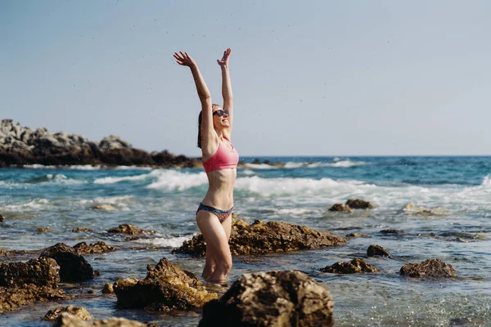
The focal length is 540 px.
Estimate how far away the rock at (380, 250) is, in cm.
850.8
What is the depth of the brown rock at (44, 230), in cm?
1227.3
